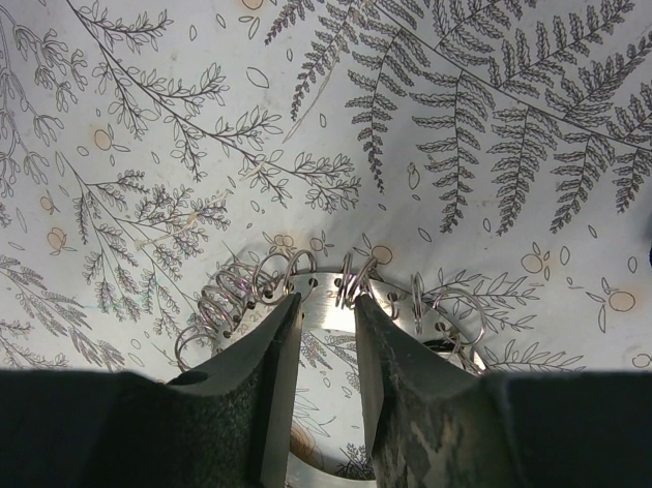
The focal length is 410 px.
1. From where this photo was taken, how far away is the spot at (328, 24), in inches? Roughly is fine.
5 inches
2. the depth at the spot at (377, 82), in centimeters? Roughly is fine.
14 centimeters
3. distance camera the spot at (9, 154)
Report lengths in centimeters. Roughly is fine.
20 centimeters
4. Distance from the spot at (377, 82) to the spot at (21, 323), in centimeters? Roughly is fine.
25 centimeters
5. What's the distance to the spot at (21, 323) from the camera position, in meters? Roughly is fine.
0.25 meters
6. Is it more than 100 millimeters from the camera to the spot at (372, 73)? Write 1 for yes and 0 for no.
1
